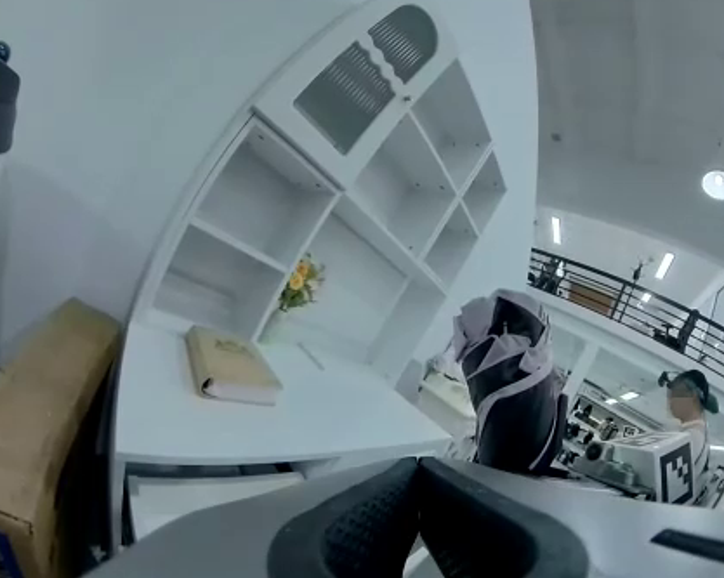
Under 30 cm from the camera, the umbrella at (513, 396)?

Yes

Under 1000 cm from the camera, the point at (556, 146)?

Yes

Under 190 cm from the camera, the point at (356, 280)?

Yes

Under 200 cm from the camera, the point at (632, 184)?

No

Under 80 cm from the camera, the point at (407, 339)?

No

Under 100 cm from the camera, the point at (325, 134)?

Yes

